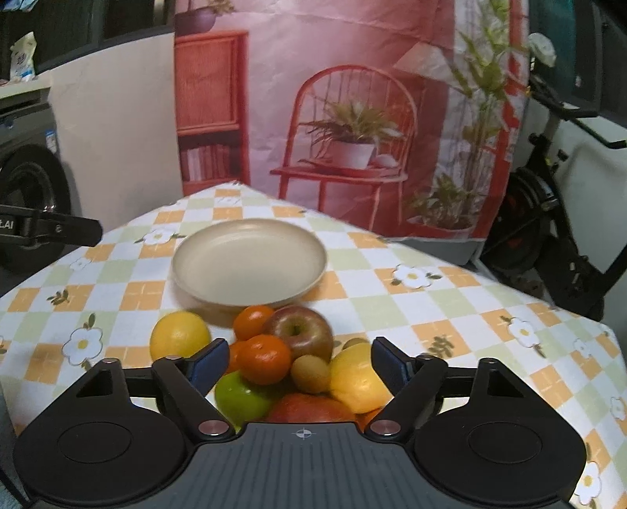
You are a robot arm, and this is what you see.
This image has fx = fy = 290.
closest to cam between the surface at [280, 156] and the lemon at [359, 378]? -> The lemon at [359, 378]
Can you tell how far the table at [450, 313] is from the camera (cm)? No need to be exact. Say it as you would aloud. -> Thirty-three centimetres
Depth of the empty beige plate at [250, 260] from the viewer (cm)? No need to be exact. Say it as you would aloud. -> Thirty-nine centimetres
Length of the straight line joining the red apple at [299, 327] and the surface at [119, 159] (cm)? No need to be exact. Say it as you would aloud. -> One hundred nineteen centimetres
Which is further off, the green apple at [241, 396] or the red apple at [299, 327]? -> The red apple
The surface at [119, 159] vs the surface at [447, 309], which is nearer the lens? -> The surface at [447, 309]
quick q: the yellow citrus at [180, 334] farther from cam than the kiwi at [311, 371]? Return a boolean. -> True
